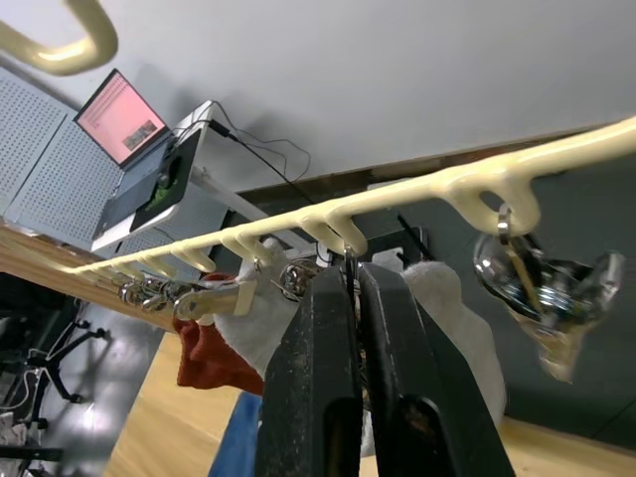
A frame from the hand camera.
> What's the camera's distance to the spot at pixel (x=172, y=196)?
1012 mm.
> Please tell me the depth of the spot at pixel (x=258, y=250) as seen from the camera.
128 mm.
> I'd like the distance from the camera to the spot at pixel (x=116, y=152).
1335 mm.
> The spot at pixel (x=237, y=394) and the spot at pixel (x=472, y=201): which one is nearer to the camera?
The spot at pixel (x=472, y=201).
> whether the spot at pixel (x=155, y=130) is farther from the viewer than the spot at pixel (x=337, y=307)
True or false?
True.
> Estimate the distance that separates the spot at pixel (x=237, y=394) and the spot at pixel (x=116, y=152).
1163 mm.
